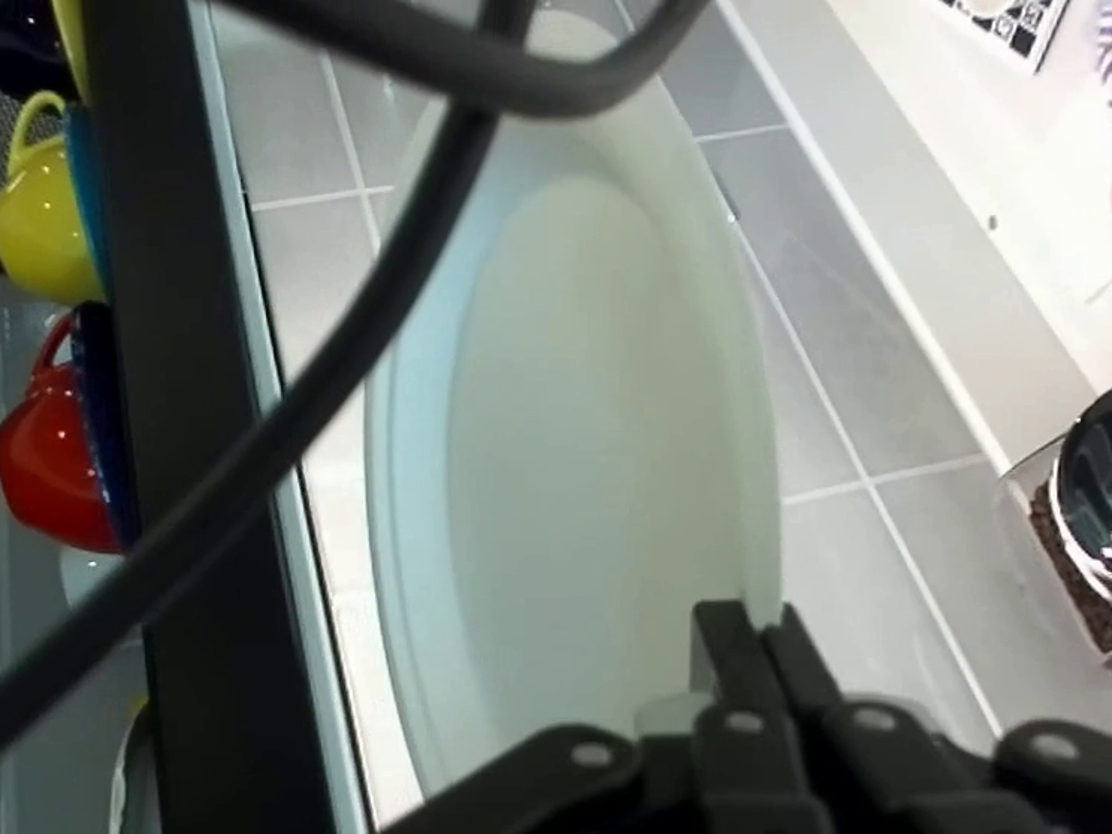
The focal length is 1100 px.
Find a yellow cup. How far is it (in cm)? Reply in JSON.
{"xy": [41, 241], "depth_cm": 57.3}
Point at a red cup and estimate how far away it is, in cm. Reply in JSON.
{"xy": [47, 473], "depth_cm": 49.0}
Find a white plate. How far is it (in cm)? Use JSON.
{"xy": [571, 420], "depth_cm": 22.5}
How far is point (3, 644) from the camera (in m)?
0.73
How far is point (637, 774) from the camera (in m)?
0.12
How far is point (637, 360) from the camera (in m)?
0.21
